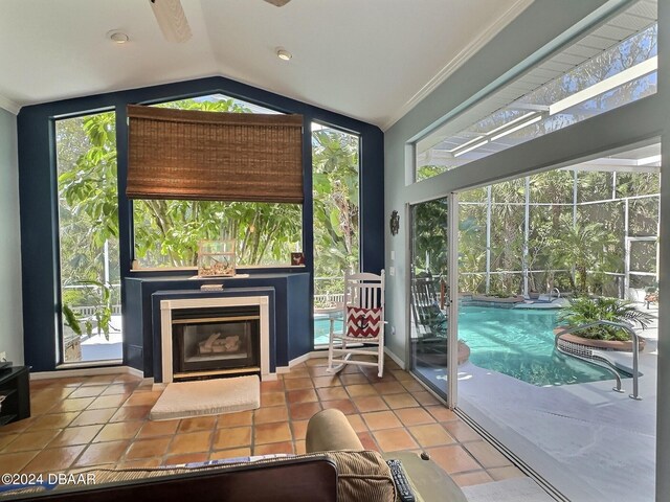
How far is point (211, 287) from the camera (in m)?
3.63
